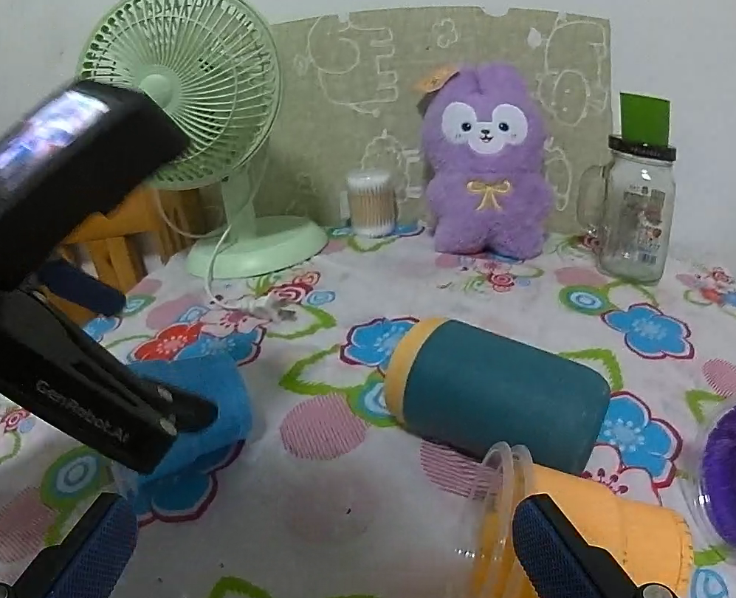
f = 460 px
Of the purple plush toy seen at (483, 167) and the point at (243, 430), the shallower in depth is the point at (243, 430).
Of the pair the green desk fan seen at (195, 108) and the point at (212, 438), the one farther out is the green desk fan seen at (195, 108).
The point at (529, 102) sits 45 cm from the camera.
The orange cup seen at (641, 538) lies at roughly 11 cm from the camera.
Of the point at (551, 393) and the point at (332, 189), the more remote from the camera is the point at (332, 189).
